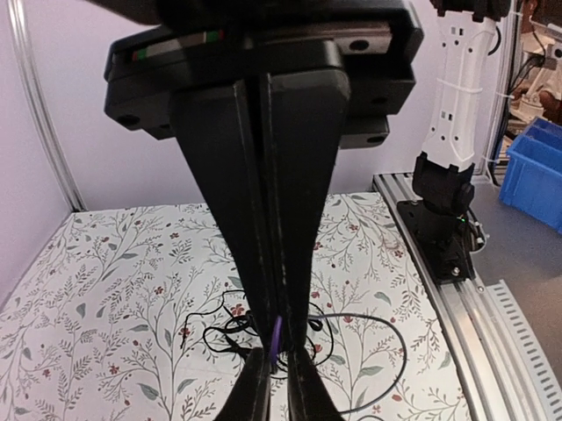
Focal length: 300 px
Give me the range from the camera to the spot at (x=30, y=89).
A: 162.8 centimeters
B: 47.2 centimeters
C: 302.2 centimeters
D: 87.7 centimeters
B: 47.2 centimeters
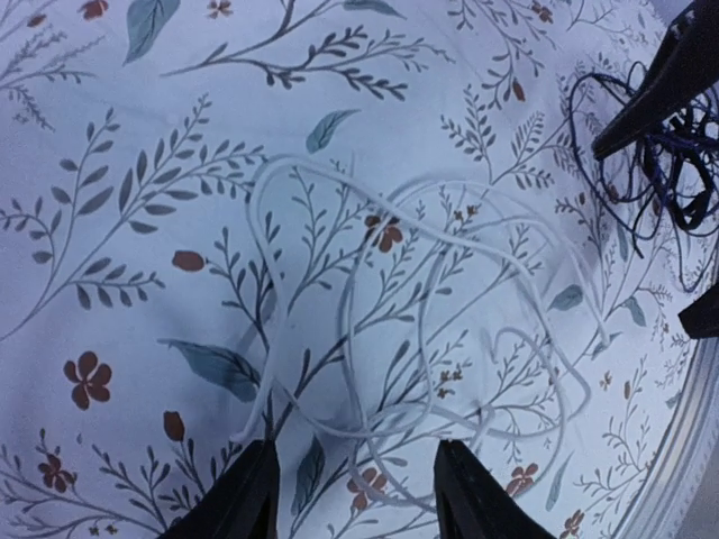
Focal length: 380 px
Give me the range from the camera to the spot at (x=401, y=353).
A: 12.4 centimeters
B: 37.3 centimeters
C: 21.5 centimeters
D: 64.8 centimeters
A: 12.4 centimeters
